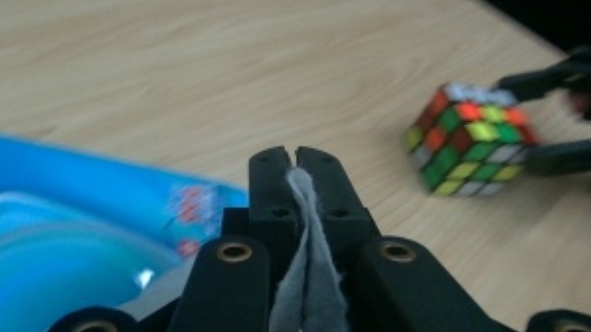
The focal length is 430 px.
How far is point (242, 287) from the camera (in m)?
0.066
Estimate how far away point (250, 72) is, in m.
0.348
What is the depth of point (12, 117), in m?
0.260
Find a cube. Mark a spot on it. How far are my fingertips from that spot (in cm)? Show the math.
Where the fingertips would meet: at (287, 198), depth ≈ 11.4 cm
Cube: at (471, 137), depth ≈ 27.1 cm
Ahead = object depth - fingertip depth = 27.1 - 11.4 = 15.7 cm
Right of the fingertips ≈ 13.0 cm
Down from the fingertips ≈ -2.9 cm
Straight-line distance = √(ahead² + right² + down²) = √(15.7² + 13.0² + (-2.9)²) = 20.6 cm
